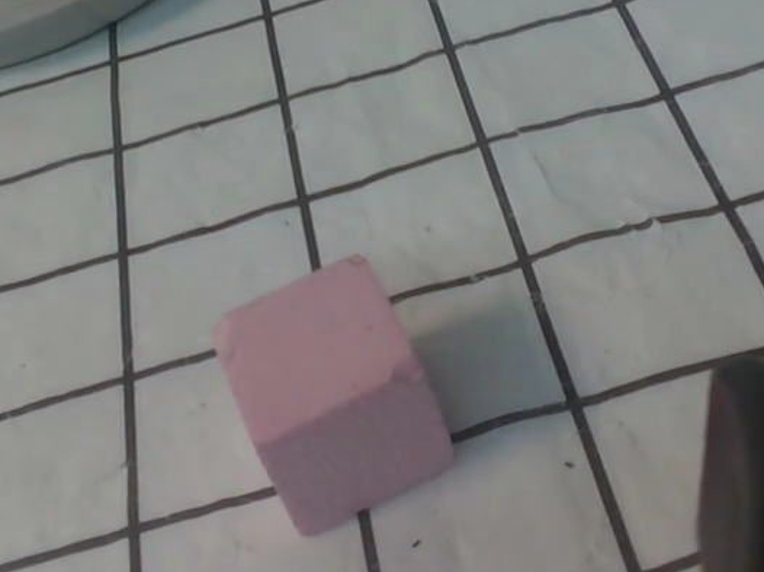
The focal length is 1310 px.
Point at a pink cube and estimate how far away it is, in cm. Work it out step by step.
Position in the image: (340, 408)
Opposite edges: (280, 289), (383, 499)
Size in the image = sqrt((383 - 280)^2 + (499 - 289)^2) = 234 px
Real size: about 4.6 cm
Distance from the camera = focal length * real size / size in the image = 1310 * 4.6 / 234 = 25.8 cm
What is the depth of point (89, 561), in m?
0.273
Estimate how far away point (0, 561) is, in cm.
27.9
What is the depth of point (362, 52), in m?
0.366
